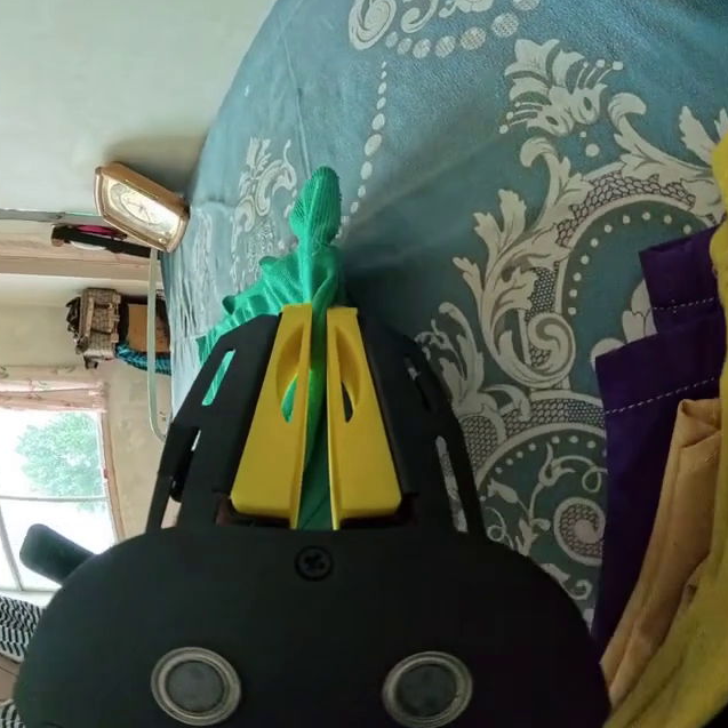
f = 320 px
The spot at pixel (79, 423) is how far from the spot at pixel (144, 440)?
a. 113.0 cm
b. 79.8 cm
b
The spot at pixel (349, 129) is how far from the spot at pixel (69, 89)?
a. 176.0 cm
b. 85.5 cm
b
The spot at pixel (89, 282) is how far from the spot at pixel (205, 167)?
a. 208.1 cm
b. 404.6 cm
a
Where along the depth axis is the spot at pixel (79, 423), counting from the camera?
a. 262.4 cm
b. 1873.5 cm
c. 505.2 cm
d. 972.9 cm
a
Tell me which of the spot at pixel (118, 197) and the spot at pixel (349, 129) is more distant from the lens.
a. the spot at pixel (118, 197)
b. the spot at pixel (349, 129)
a
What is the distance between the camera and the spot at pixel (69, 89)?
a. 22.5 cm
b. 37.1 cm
b
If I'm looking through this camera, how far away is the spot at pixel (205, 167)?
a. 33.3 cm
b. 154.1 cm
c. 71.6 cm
c
